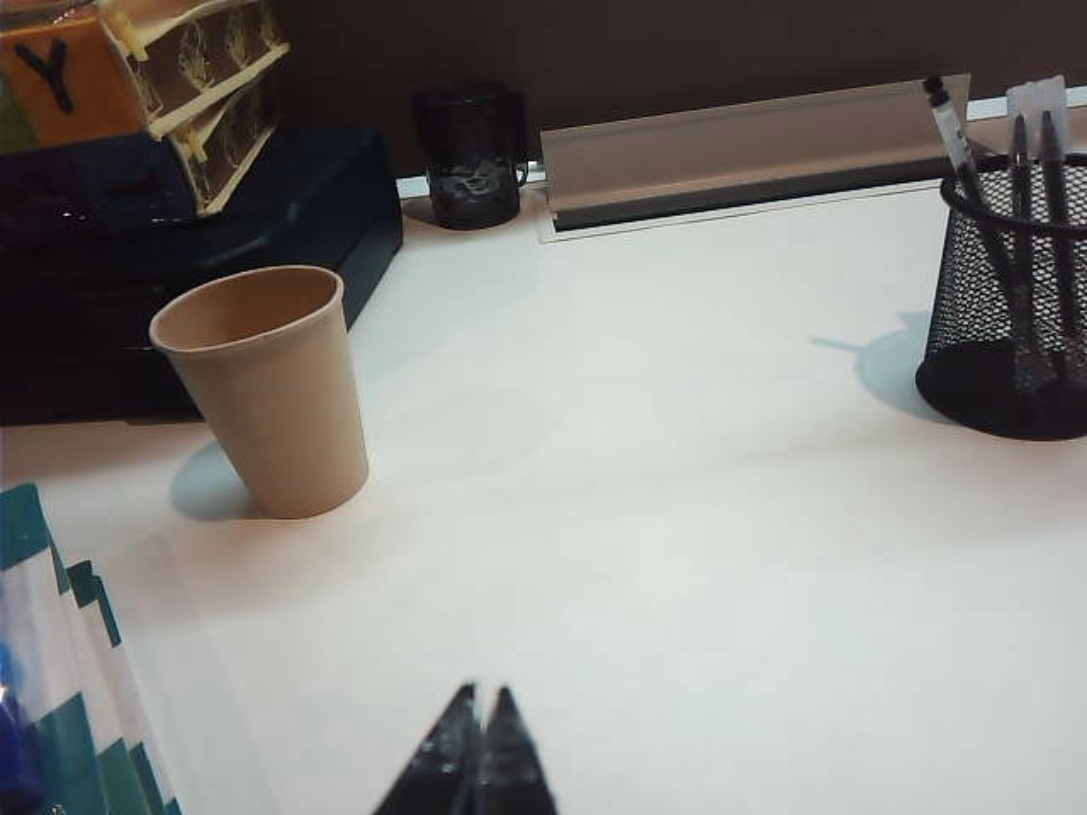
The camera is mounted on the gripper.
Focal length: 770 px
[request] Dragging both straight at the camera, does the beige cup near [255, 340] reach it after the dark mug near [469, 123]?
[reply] no
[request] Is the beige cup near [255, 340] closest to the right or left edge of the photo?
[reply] left
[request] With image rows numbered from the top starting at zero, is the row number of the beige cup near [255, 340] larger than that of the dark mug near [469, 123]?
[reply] yes
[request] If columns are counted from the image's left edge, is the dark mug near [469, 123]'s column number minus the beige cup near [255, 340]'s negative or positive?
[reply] positive
